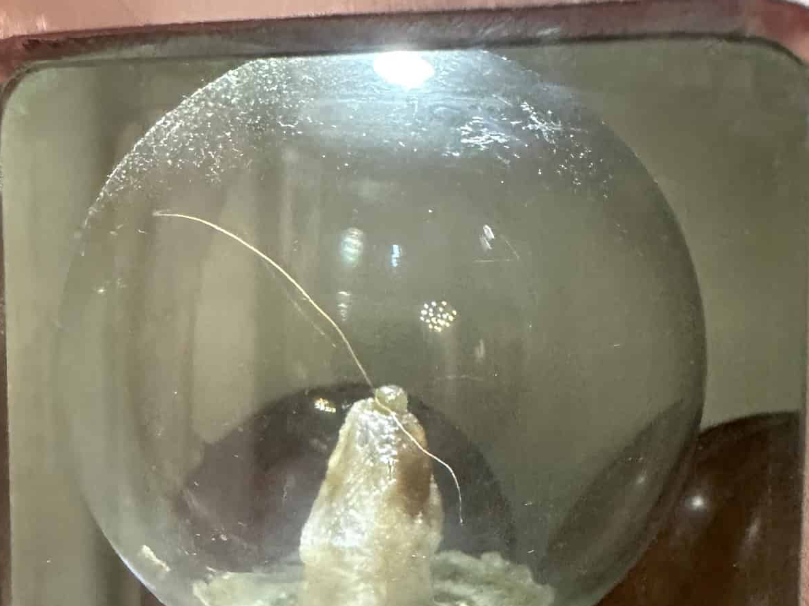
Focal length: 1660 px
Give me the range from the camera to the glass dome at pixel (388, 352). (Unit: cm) Looks like 20.4 cm.
